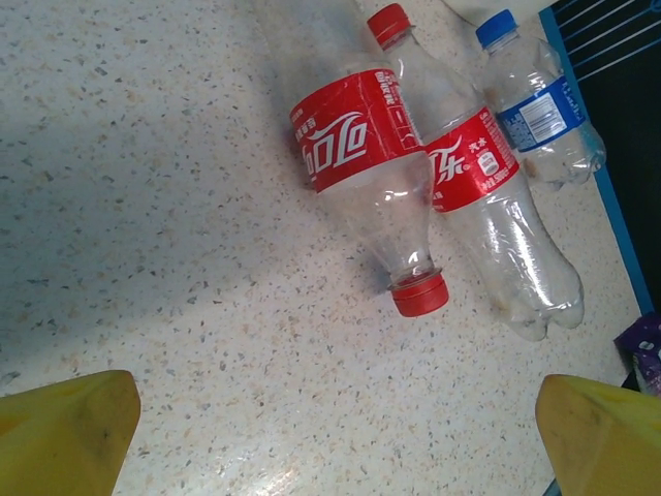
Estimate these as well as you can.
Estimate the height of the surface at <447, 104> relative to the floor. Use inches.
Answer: Its height is 2.0 inches.
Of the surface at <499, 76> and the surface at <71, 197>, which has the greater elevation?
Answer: It's the surface at <499, 76>.
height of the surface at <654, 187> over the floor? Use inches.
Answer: It's 1.3 inches up.
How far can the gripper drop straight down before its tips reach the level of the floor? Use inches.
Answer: The tips are 4.3 inches up.
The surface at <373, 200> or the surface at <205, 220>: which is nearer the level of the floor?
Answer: The surface at <205, 220> is lower.
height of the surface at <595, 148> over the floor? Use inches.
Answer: It's 2.5 inches up.
